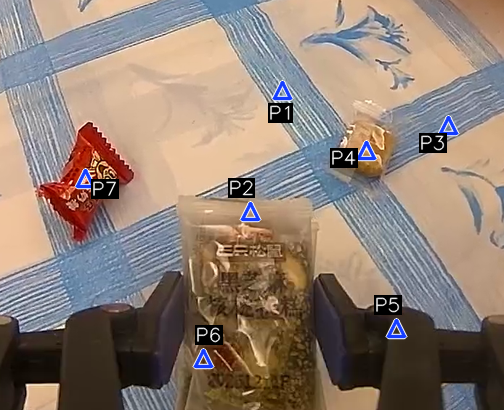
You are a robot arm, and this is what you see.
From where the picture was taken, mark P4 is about 228 mm away.
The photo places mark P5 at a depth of 95 mm.
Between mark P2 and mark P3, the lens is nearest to mark P2.
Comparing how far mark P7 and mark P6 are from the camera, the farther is mark P7.
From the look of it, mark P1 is 255 mm from the camera.
